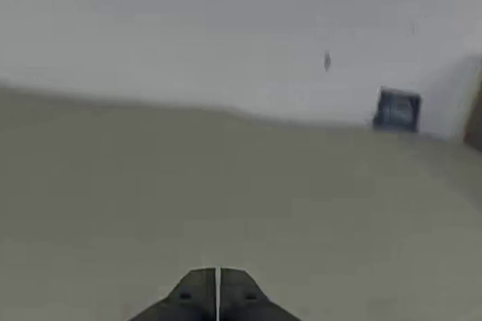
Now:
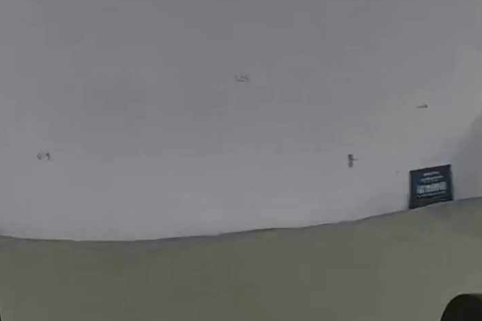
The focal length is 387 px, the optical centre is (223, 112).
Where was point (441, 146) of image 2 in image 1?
[417, 76]
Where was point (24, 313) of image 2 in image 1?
out of view
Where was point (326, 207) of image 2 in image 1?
[291, 103]
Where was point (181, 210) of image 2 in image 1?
[143, 73]
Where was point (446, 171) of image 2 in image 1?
[416, 101]
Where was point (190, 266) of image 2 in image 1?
[144, 131]
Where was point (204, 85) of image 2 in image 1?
out of view
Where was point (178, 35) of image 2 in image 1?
out of view
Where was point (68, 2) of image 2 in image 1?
out of view
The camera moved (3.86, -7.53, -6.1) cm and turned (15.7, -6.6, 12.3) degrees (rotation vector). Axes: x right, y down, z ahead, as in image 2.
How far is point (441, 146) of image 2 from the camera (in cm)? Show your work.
In image 1: (417, 76)
Lens distortion: too large to triangulate
Depth by eye ≈ 120.2 cm
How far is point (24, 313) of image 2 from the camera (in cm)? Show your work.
In image 1: out of view, so can't triangulate
Depth by eye ≈ 67.6 cm
